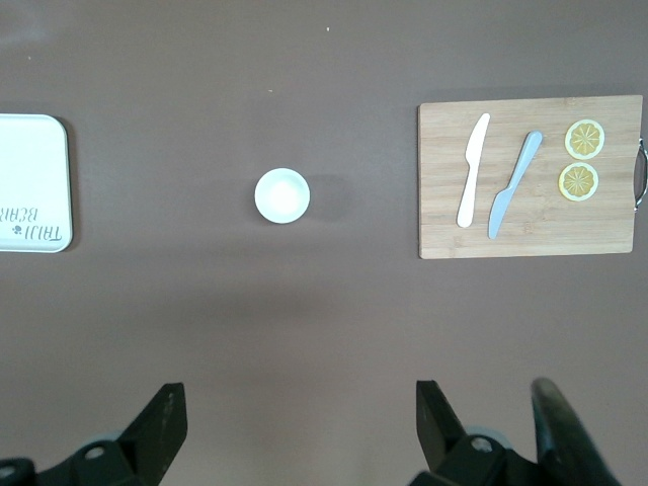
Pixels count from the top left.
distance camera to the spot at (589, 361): 64 cm
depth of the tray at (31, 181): 64 cm
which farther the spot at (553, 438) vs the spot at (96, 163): the spot at (96, 163)
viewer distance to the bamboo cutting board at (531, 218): 60 cm
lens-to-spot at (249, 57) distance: 60 cm
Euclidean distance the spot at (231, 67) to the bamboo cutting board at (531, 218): 52 cm
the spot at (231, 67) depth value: 60 cm
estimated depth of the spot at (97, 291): 65 cm
